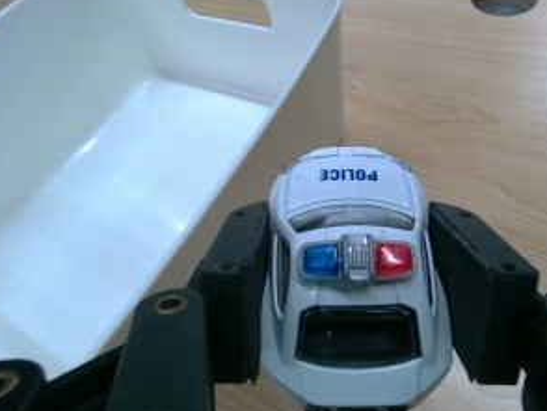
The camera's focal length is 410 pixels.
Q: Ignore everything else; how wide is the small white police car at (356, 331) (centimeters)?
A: 4 cm.
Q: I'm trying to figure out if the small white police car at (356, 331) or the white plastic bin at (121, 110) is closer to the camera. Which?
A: The small white police car.
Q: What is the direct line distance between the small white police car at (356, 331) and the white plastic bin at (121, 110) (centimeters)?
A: 30 cm.
